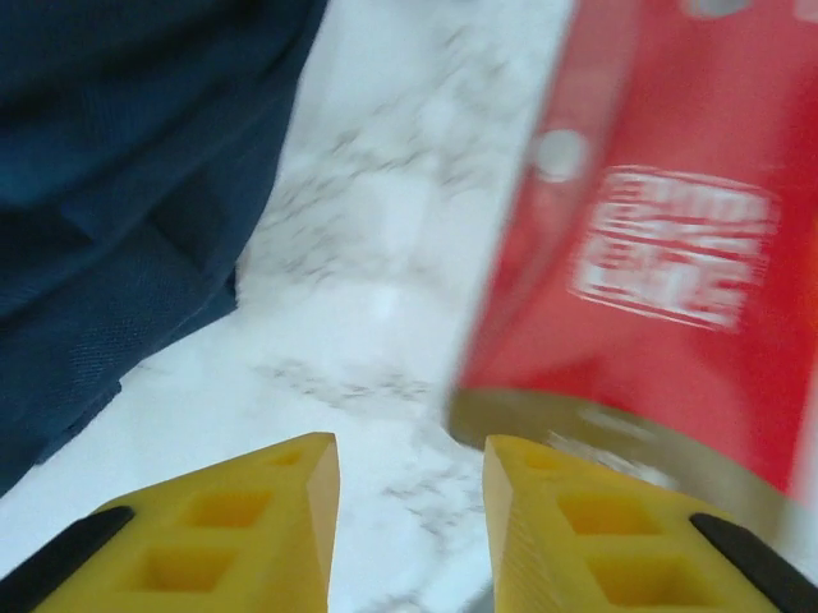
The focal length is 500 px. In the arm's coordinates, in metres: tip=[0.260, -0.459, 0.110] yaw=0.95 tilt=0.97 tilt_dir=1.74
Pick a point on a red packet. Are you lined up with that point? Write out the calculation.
Red packet: pixel (665, 256)
Spot straight below the gripper: (196, 412)
Error right in the image ≈ 0.055 m
Error up in the image ≈ 0.044 m
Image right, in the arm's axes = (cos(yaw), sin(yaw)) = (cos(0.95), sin(0.95)) = (0.582, 0.813)
Image up, in the arm's axes = (-sin(yaw), cos(yaw)) = (-0.813, 0.582)
Move = error right × image right + error up × image up = 0.055 × (0.582, 0.813) + 0.044 × (-0.813, 0.582) = (-0.004, 0.070) m
New position = tip + move = (0.260, -0.459) + (-0.004, 0.070) = (0.256, -0.389) m
Distance to move = √((-0.004)² + 0.070²) = 0.070 m
Lined up (within 0.02 m)? 0.070 ≥ 0.02, so no
